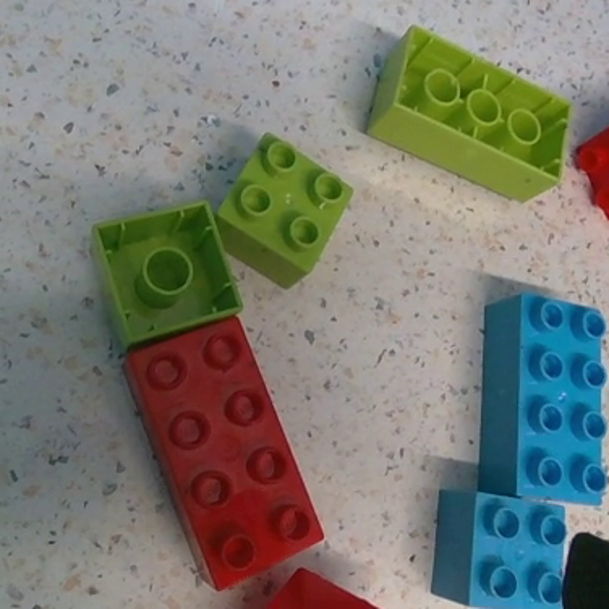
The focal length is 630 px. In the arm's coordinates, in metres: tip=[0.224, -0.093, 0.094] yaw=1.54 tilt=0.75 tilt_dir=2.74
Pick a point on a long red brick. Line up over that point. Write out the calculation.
Long red brick: pixel (222, 451)
Going straight down, the gripper lands at: (171, 530)
Offset right in the picture ≈ 0.010 m
Offset up in the picture ≈ 0.020 m
Picture right, in the arm's axes = (cos(yaw), sin(yaw)) = (cos(1.54), sin(1.54)) = (0.031, 1.000)
Picture up, in the arm's axes = (-sin(yaw), cos(yaw)) = (-1.000, 0.031)
Move = offset right × picture right + offset up × picture up = 0.010 × (0.031, 1.000) + 0.020 × (-1.000, 0.031) = (-0.020, 0.011) m
Goal = tip + move = (0.224, -0.093) + (-0.020, 0.011) = (0.204, -0.082) m
Distance to move = √((-0.020)² + 0.011²) = 0.023 m
Lined up before moving (within 0.02 m)? 0.023 ≥ 0.02, so no
